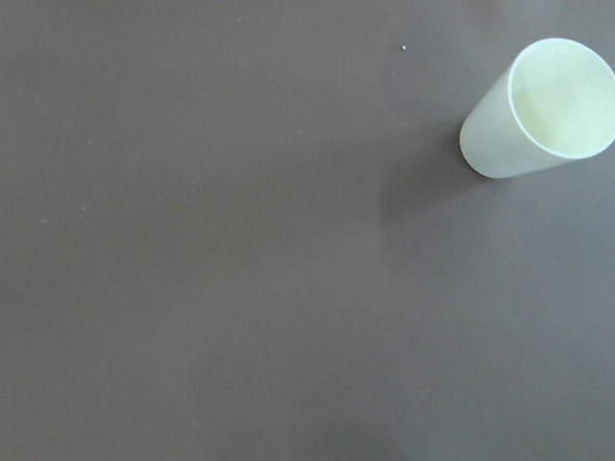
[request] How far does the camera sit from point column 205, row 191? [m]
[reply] 0.310 m
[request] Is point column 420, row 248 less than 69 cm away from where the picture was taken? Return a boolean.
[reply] true
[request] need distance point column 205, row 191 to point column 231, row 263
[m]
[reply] 0.053 m
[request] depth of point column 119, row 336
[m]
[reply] 0.287 m
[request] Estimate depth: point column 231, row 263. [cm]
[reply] 30.4 cm
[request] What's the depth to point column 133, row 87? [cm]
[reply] 31.5 cm
